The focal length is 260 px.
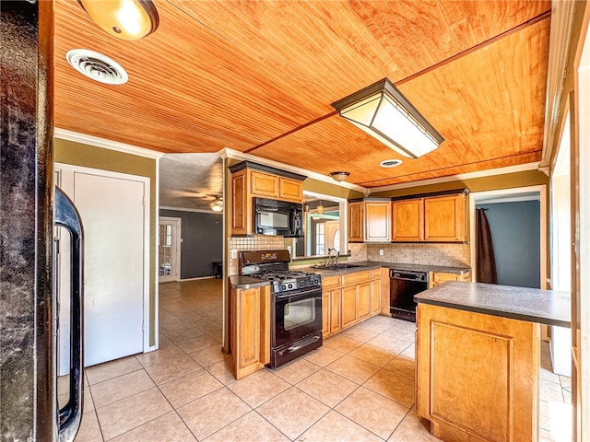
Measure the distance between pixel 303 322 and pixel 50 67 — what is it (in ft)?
9.63

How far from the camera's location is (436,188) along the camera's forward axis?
4.57 m

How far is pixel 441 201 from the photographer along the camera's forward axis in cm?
420

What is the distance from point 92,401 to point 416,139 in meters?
3.54

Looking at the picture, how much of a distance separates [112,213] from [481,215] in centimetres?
613

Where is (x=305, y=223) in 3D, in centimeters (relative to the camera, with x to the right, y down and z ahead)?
(20, 4, 499)

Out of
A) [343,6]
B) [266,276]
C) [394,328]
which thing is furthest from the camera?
[394,328]

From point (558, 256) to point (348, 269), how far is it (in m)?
2.32

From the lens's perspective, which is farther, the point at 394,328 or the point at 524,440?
the point at 394,328

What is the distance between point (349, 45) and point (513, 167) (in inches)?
144

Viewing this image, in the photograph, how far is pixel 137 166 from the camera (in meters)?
3.08

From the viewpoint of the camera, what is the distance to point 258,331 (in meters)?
2.69

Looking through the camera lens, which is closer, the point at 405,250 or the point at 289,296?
the point at 289,296

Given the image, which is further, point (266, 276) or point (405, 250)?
point (405, 250)

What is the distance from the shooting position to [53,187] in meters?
0.42

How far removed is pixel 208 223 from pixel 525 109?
8.43 m

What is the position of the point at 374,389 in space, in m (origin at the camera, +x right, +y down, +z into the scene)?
(0.70, 1.49, 2.33)

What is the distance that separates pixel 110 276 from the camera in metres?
2.84

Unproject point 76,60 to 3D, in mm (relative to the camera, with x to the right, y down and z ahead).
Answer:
(-1288, -950, 1563)

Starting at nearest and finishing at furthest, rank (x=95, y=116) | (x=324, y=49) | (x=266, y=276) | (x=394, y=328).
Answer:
1. (x=324, y=49)
2. (x=95, y=116)
3. (x=266, y=276)
4. (x=394, y=328)

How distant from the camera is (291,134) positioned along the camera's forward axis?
2674 millimetres

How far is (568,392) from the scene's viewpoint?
2.30 meters

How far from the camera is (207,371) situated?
8.75 ft
